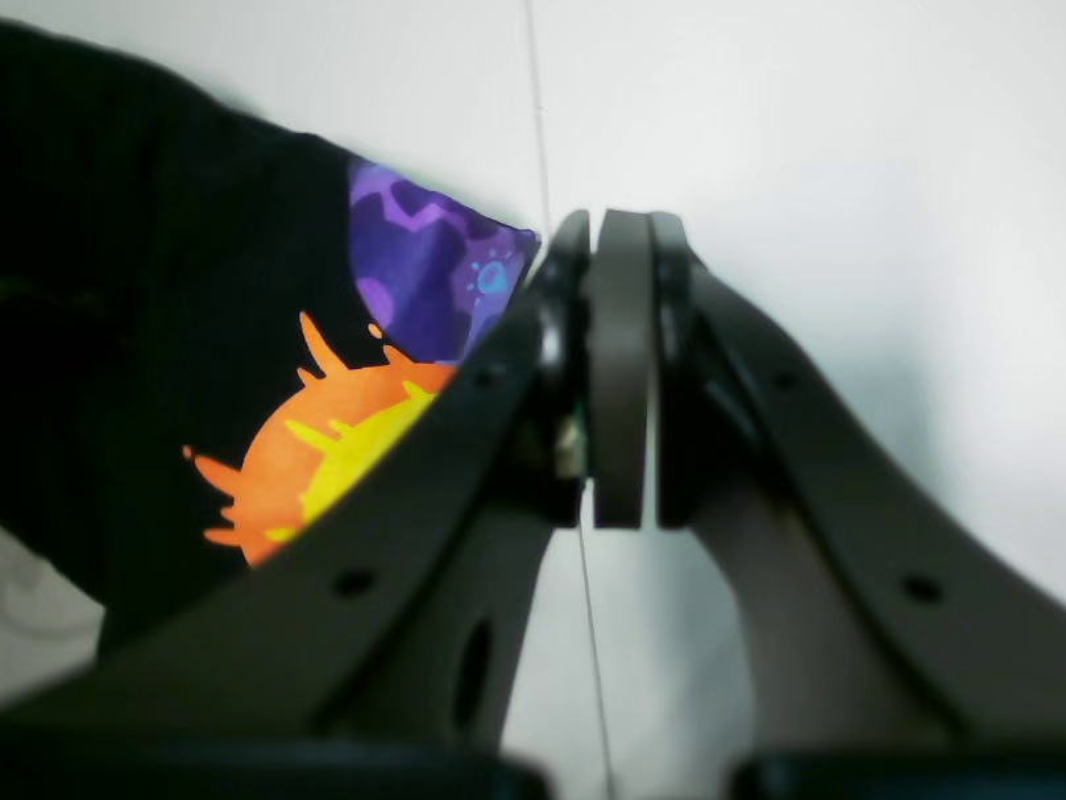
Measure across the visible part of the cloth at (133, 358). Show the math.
Actual size ≈ 19.9 cm
Opposite edges: (45, 556), (243, 115)
Size in pixels = √((243 - 45)² + (556 - 115)²) = 483 px
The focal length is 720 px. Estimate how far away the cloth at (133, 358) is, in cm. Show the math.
Distance from the camera = focal length × actual size / size in pixels = 720 × 19.9 / 483 = 29.7 cm
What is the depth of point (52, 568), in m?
0.305
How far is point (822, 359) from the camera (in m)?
0.204
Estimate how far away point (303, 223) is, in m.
0.262
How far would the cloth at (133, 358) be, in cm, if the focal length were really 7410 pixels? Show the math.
Distance from the camera = focal length × actual size / size in pixels = 7410 × 19.9 / 483 = 305.3 cm
